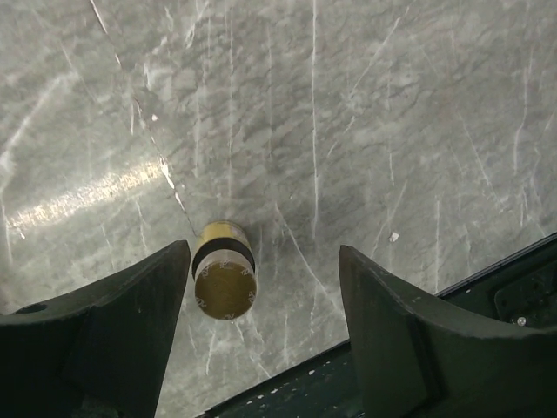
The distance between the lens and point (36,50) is 0.269 m.
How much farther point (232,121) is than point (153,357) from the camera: 0.190 m.
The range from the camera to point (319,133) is 0.313 m.
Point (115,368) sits 0.082 m from the camera.
